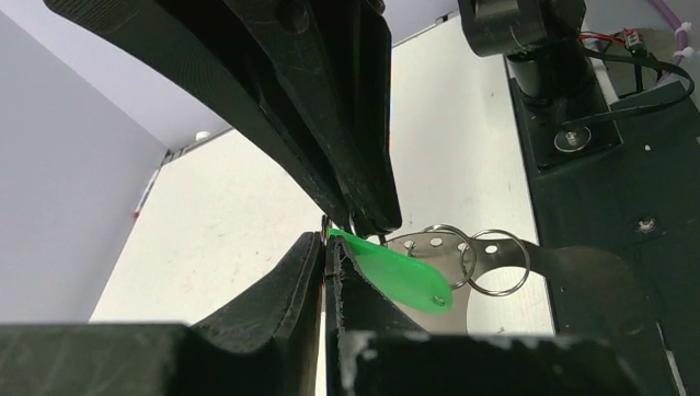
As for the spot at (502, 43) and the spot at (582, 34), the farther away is the spot at (582, 34).
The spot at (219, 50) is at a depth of 13 centimetres.
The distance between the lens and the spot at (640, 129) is 39 centimetres.
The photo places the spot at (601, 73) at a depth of 45 centimetres.
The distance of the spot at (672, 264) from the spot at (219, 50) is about 32 centimetres.
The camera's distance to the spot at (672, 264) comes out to 32 centimetres.
